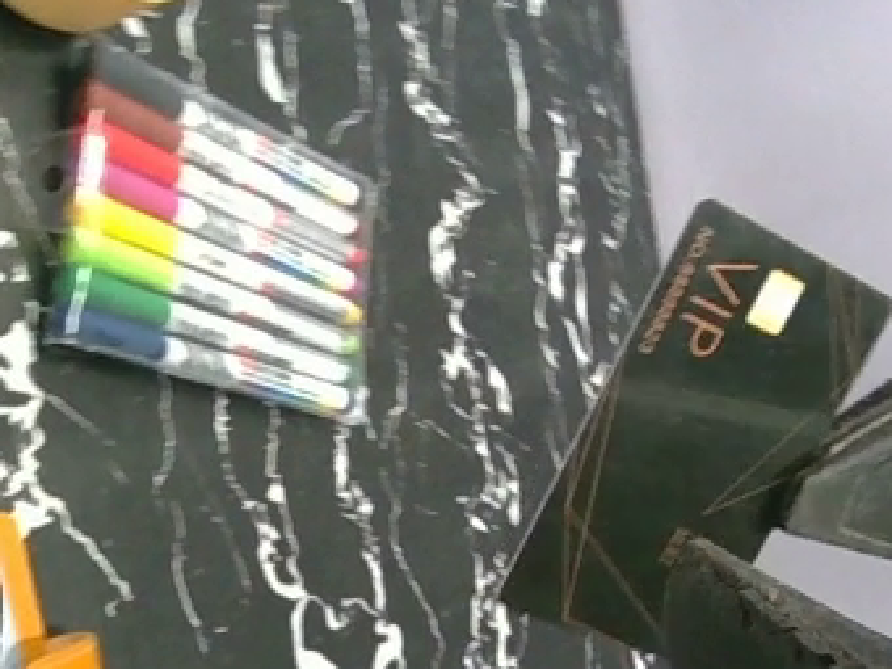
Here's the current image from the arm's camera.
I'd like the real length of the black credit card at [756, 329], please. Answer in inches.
Approx. 3.2 in.
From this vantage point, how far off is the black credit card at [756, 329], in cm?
Approx. 21.4 cm.
